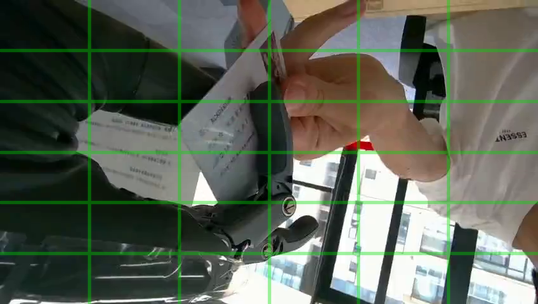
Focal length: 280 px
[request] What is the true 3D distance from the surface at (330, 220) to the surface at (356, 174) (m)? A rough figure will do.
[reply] Straight line: 0.6 metres.
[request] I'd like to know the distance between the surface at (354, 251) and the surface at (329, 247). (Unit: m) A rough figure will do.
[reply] Roughly 0.3 metres in a straight line.
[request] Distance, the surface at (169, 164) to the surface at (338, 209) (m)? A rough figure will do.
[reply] The distance is about 2.0 metres.
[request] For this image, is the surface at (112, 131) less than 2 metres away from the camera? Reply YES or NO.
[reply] NO.
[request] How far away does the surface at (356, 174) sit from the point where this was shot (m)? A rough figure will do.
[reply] It's 3.2 metres away.
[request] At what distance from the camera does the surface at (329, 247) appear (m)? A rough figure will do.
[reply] 3.0 metres from the camera.
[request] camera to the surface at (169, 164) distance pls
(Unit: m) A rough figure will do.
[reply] 3.1 metres from the camera.
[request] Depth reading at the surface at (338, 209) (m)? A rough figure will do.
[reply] I'd estimate 3.1 metres.
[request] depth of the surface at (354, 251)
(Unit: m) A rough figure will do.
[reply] About 3.0 metres from the camera.
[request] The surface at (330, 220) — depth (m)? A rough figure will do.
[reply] 3.1 metres.
